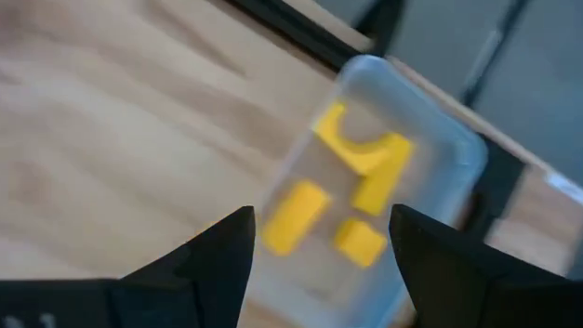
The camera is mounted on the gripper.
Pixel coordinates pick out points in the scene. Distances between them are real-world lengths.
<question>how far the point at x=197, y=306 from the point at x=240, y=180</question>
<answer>Around 20.1 centimeters, point to point.</answer>
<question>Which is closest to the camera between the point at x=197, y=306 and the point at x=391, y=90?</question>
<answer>It's the point at x=197, y=306.</answer>
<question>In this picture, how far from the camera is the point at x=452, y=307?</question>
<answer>6.8 centimeters from the camera.</answer>
